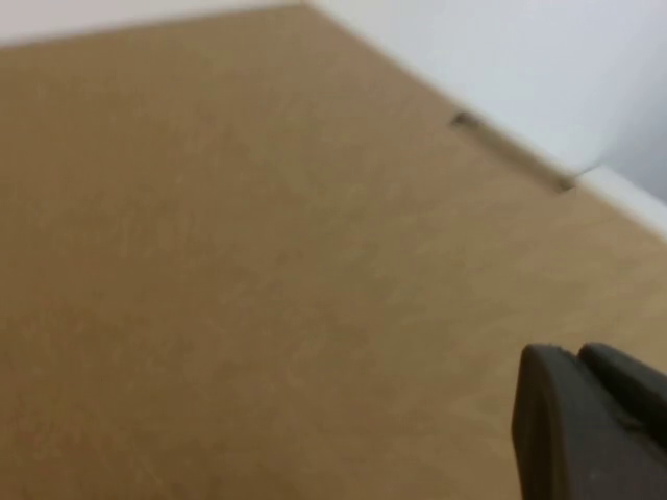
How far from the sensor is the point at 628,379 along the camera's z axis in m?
0.098

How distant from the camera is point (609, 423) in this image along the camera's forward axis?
85 mm

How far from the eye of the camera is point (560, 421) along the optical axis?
0.284ft

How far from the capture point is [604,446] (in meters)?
0.080

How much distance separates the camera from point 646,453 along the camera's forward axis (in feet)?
0.258

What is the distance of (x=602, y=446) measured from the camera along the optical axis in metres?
0.080

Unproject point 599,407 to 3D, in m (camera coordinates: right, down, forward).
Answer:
(0.038, 0.021, 0.090)

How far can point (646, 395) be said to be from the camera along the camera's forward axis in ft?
0.305

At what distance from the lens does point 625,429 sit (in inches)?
3.32

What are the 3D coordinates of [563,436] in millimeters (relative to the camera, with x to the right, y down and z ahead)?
(31, 23, 82)

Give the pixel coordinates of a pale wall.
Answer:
(520, 64)

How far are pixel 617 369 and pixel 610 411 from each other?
1.5cm
